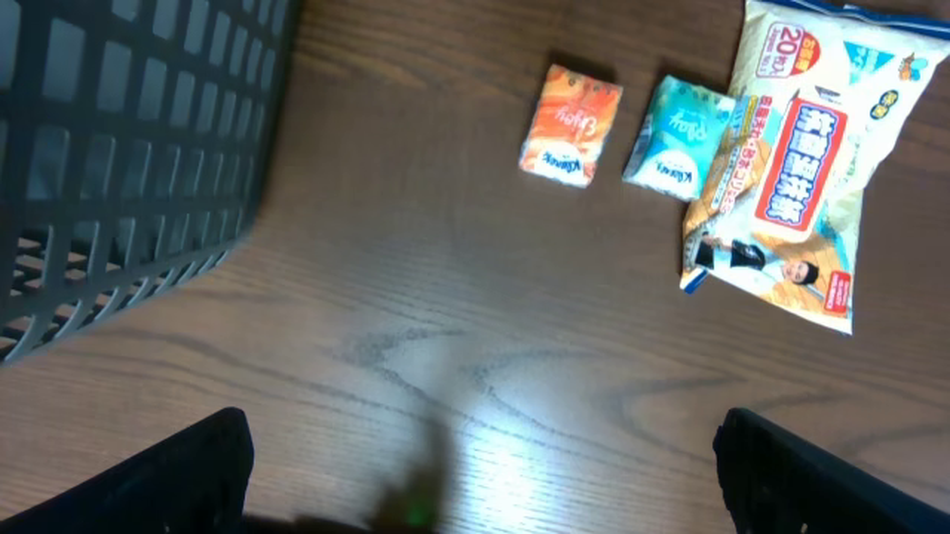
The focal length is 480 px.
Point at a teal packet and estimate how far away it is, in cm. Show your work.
Location: (690, 111)
Endpoints: (659, 190), (699, 86)
Span in the image = √((699 − 659)² + (190 − 86)²) = 111 px
Real span ≈ 7.4 cm
Depth = focal length × real span / span in the image = 480 × 7.4 / 111 = 32.0 cm
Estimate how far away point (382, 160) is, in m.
0.373
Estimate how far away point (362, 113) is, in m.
0.369
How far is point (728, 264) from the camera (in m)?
0.330
